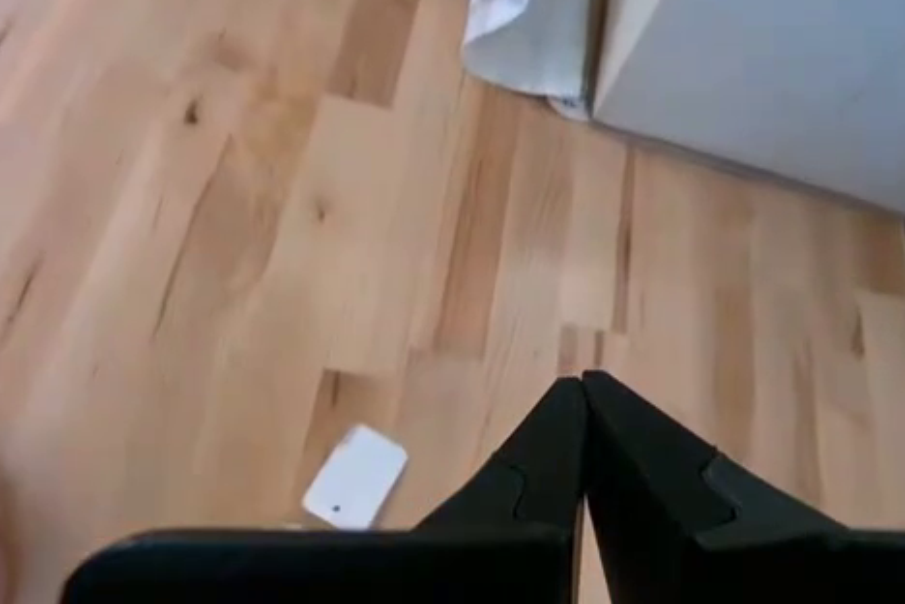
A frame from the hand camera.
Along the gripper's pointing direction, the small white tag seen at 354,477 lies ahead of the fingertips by 17.5 centimetres.
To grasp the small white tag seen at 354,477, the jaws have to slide left.
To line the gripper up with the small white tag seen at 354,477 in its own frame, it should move 10.3 centimetres to the left and 14.9 centimetres down.
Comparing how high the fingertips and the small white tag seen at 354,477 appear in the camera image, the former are higher.
